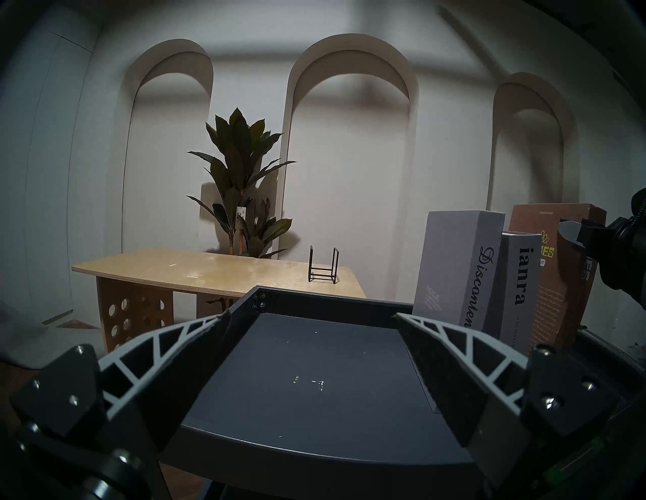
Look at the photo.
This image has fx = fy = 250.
depth check: point column 199, row 169 vs point column 272, row 482, which is farther Answer: point column 199, row 169
Which is the more distant of point column 424, row 231 and point column 130, row 247? Answer: point column 130, row 247
what is distance of point column 389, row 222 to the camera
(Unit: feet) Answer: 5.4
Point column 389, row 47 further away than point column 498, row 265? True or false? Answer: true
